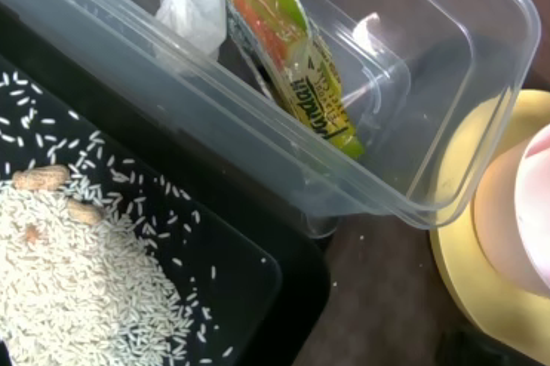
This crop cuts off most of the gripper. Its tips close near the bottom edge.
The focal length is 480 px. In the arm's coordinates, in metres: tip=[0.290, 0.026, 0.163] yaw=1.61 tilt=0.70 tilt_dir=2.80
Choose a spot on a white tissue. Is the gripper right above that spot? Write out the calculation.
White tissue: at (191, 12)
Going straight down, the gripper lands at: (124, 304)
Error right in the picture ≈ 0.025 m
Error up in the picture ≈ 0.151 m
Picture right, in the arm's axes = (cos(yaw), sin(yaw)) = (cos(1.61), sin(1.61)) = (-0.039, 0.999)
Picture up, in the arm's axes = (-sin(yaw), cos(yaw)) = (-0.999, -0.039)
Move = error right · picture right + error up · picture up = 0.025 · (-0.039, 0.999) + 0.151 · (-0.999, -0.039) = (-0.152, 0.019) m
New position = tip + move = (0.290, 0.026) + (-0.152, 0.019) = (0.138, 0.045) m
Distance to move = √((-0.152)² + 0.019²) = 0.153 m
Lined up (within 0.02 m)? 0.153 ≥ 0.02, so no
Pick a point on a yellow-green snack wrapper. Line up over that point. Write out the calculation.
Yellow-green snack wrapper: at (273, 33)
Going straight down, the gripper lands at: (124, 304)
Error right in the picture ≈ 0.076 m
Error up in the picture ≈ 0.152 m
Picture right, in the arm's axes = (cos(yaw), sin(yaw)) = (cos(1.61), sin(1.61)) = (-0.039, 0.999)
Picture up, in the arm's axes = (-sin(yaw), cos(yaw)) = (-0.999, -0.039)
Move = error right · picture right + error up · picture up = 0.076 · (-0.039, 0.999) + 0.152 · (-0.999, -0.039) = (-0.155, 0.070) m
New position = tip + move = (0.290, 0.026) + (-0.155, 0.070) = (0.135, 0.096) m
Distance to move = √((-0.155)² + 0.070²) = 0.170 m
Lined up before moving (within 0.02 m)? 0.170 ≥ 0.02, so no
